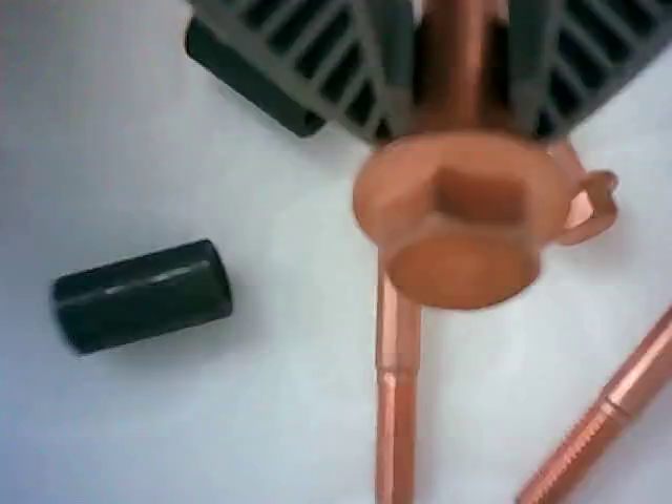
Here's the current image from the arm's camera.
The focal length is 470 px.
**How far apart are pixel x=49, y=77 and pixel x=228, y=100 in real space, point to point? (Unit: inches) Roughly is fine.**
3 inches

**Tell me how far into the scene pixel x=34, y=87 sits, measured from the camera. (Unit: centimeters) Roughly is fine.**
22 centimeters

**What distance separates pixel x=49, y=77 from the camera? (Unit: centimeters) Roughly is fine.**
22 centimeters

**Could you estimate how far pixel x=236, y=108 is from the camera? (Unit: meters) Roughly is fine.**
0.23 meters

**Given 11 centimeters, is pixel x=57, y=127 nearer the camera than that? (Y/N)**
N

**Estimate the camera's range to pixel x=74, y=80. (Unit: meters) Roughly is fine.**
0.22 meters

